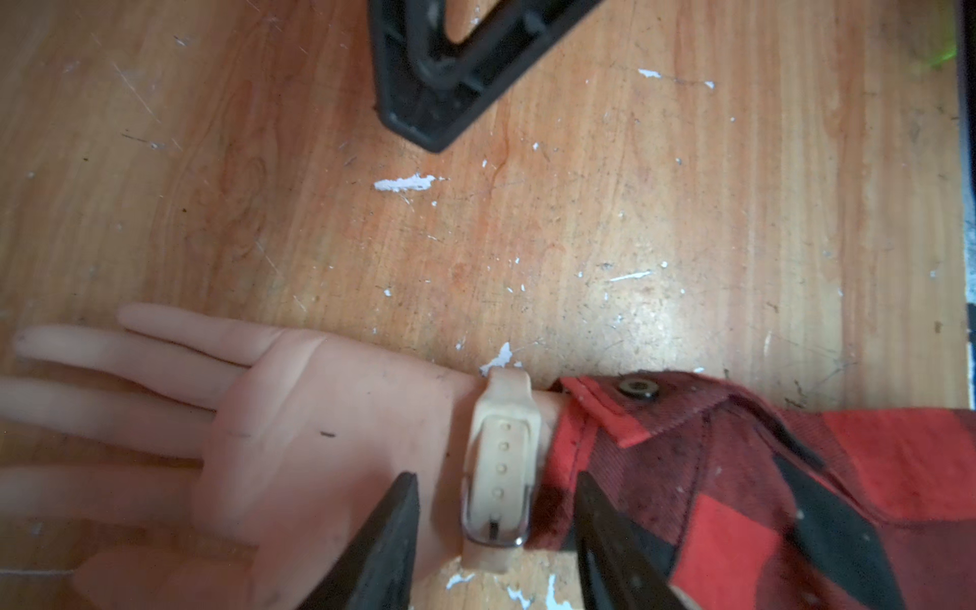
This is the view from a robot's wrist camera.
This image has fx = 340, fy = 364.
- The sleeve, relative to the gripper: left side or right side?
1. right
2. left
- 1
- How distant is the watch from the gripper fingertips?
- 0.7 cm
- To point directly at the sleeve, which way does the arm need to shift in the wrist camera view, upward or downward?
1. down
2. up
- 1
